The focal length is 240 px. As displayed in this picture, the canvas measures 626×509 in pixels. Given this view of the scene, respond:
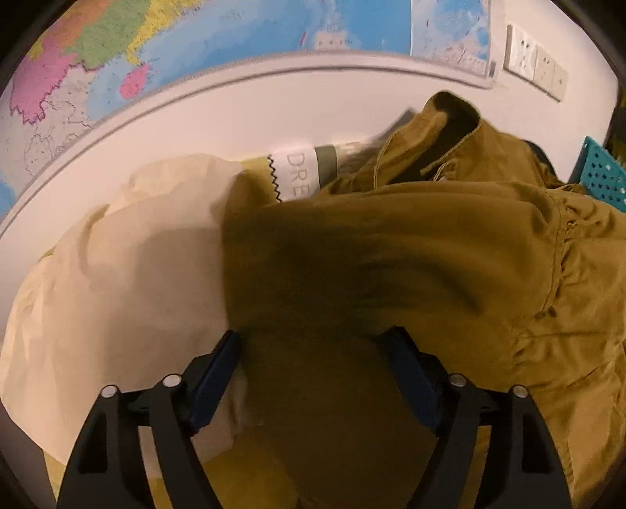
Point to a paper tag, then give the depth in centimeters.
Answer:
(298, 172), 23.4 centimeters

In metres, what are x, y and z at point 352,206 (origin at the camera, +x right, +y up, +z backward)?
(0.021, 0.032, -0.121)

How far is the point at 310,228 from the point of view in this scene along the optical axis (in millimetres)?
124

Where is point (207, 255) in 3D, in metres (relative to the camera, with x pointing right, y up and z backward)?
(-0.062, 0.007, -0.133)

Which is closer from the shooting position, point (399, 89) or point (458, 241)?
point (458, 241)

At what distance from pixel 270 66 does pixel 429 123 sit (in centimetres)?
15.1

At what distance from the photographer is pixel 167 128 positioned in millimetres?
167

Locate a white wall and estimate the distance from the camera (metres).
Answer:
(274,110), 0.190 metres

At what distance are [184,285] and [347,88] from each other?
22.5 centimetres

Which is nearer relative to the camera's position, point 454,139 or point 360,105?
point 454,139

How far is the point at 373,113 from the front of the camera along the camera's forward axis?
8.42 inches

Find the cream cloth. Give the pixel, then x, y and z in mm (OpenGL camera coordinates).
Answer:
(117, 281), at (-115, -8, -107)

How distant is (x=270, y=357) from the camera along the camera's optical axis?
109 millimetres

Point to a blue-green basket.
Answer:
[599, 175]

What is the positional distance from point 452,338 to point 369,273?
0.05 m

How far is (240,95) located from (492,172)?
0.24m

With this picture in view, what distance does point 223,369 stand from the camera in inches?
3.59

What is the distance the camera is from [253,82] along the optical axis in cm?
16.3

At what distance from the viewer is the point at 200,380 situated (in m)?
0.07

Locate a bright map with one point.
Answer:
[117, 47]

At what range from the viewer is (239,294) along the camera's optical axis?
126 millimetres

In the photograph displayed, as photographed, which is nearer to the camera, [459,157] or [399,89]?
[459,157]
